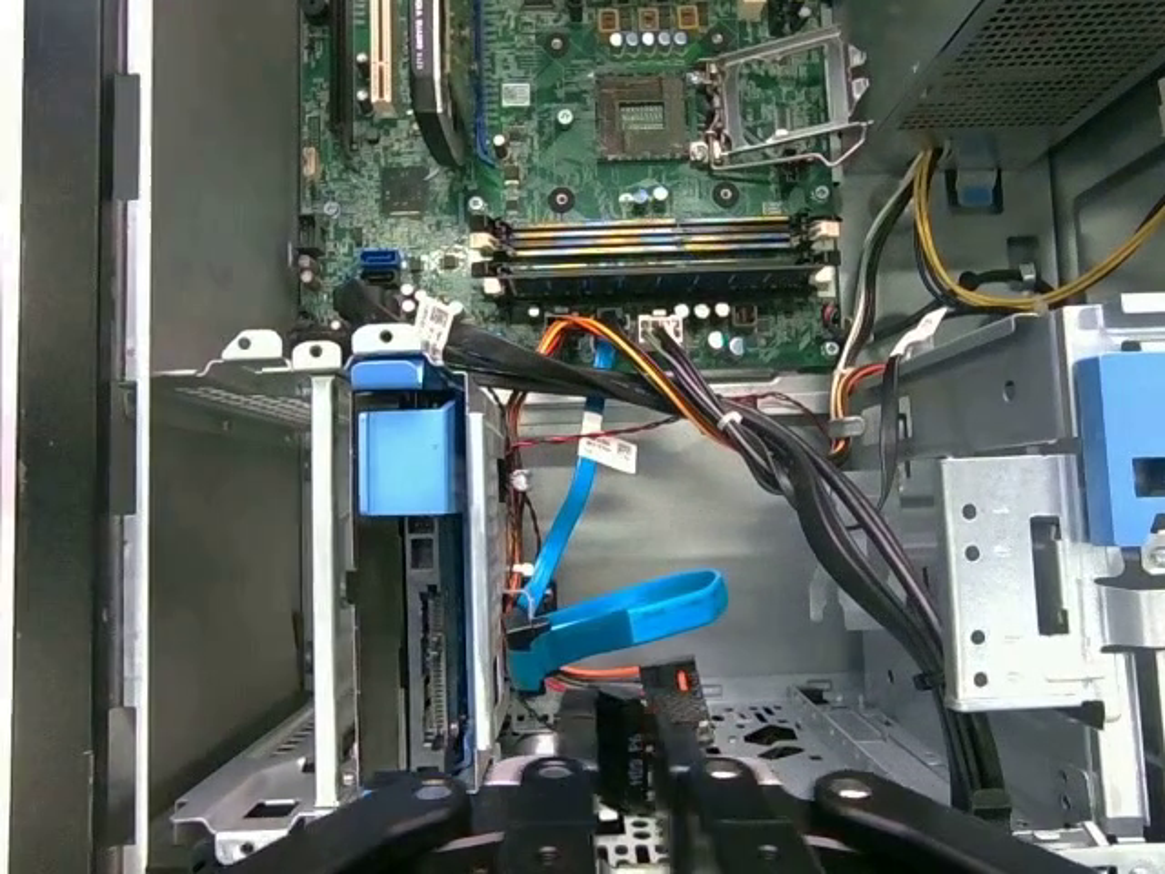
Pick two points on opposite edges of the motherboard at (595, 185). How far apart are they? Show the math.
Actual size ~ 24.3 cm
Edges: (303, 185), (836, 185)
Size in the image = 836 - 303 = 533 px
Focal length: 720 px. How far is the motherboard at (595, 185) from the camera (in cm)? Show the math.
Distance from the camera = focal length * actual size / size in the image = 720 * 24.3 / 533 = 32.8 cm
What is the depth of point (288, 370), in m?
0.189
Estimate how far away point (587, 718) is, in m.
0.140
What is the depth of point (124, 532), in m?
0.168
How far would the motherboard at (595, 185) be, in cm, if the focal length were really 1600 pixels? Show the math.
Distance from the camera = focal length * actual size / size in the image = 1600 * 24.3 / 533 = 72.9 cm
